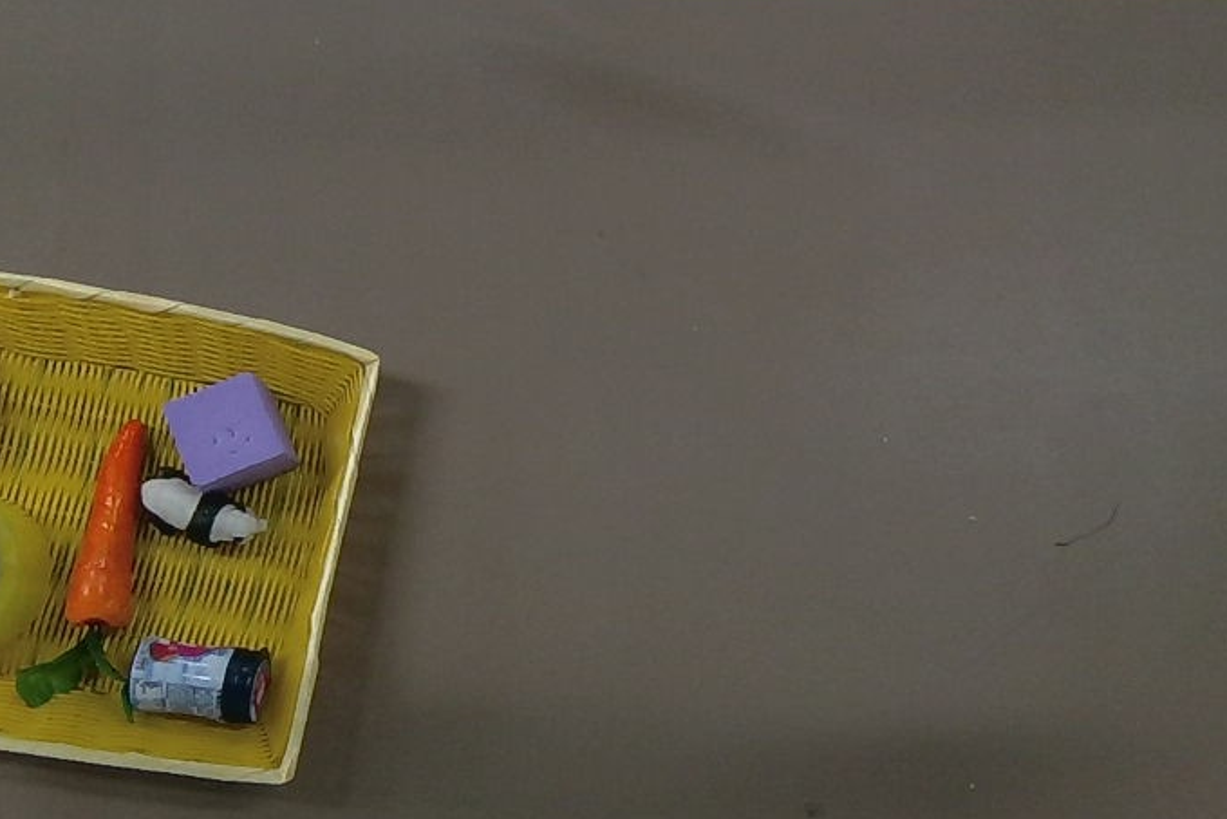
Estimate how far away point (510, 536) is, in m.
0.869
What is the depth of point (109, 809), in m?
0.845
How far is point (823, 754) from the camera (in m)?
0.855
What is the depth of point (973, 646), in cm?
86.4
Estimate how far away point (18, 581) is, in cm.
81.0
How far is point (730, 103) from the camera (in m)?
0.914
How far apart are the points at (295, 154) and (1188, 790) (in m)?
0.778
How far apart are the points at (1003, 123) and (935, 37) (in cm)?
8.4
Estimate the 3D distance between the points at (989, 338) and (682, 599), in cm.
29.2
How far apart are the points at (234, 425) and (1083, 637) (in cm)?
59.8
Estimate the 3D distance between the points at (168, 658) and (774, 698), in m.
0.405
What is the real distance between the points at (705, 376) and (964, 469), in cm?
19.6
